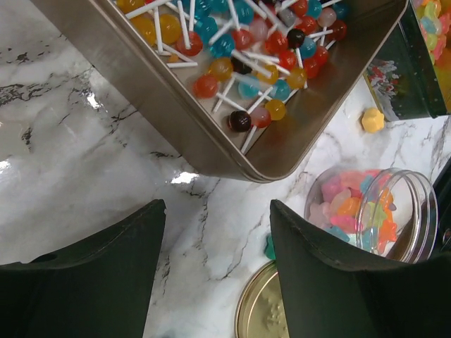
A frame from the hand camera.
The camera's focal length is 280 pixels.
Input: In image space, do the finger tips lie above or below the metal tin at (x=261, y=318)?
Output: In the picture, the finger tips are above the metal tin at (x=261, y=318).
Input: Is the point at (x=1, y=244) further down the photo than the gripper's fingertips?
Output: Yes.
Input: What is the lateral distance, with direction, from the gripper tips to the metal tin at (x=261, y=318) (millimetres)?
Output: Best guess: 31 millimetres right.
